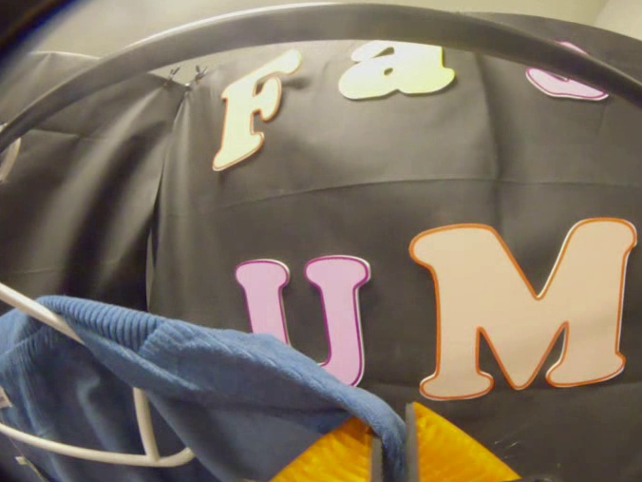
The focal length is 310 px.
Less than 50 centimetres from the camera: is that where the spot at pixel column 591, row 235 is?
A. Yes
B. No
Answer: A
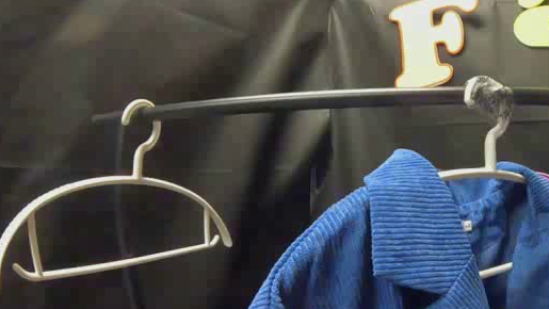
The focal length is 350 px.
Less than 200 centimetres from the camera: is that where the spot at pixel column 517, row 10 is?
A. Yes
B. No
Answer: A
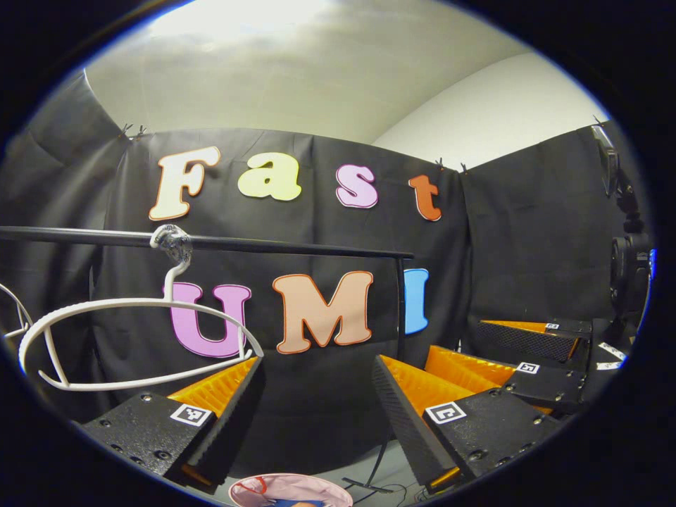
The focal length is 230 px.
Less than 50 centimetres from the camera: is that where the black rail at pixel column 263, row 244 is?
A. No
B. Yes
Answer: B
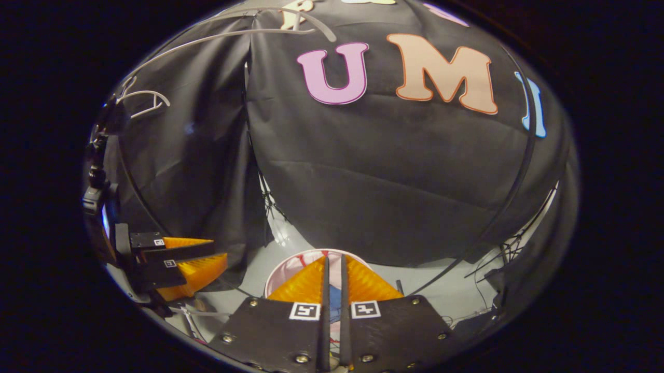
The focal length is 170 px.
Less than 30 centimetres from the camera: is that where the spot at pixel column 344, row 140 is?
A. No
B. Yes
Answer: A
